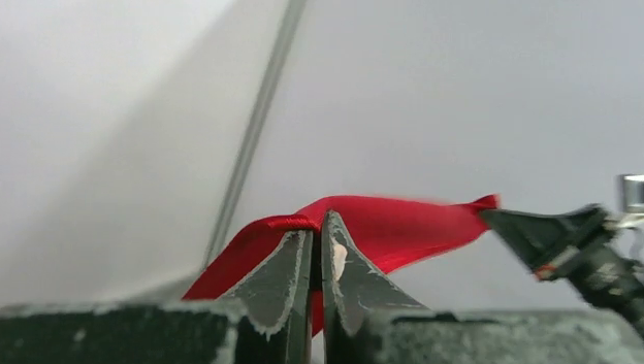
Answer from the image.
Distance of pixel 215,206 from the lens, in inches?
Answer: 43.2 inches
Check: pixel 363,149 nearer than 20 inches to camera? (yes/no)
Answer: no
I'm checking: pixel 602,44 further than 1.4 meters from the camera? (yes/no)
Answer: no
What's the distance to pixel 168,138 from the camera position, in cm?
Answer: 87.5 centimeters
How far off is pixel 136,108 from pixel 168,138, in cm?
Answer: 10.5 centimeters
